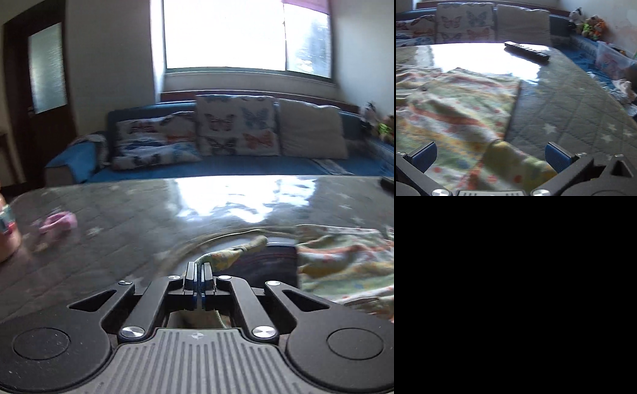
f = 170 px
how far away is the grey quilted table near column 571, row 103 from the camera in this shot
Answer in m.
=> 0.325 meters
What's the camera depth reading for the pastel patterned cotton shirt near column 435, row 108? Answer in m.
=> 0.244 meters
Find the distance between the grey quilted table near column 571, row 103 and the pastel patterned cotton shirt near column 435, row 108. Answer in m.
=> 0.246 meters
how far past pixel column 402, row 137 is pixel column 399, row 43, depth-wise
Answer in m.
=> 1.122 meters
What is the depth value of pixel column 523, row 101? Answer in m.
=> 0.309 meters
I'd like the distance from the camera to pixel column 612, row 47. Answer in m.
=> 1.339 meters
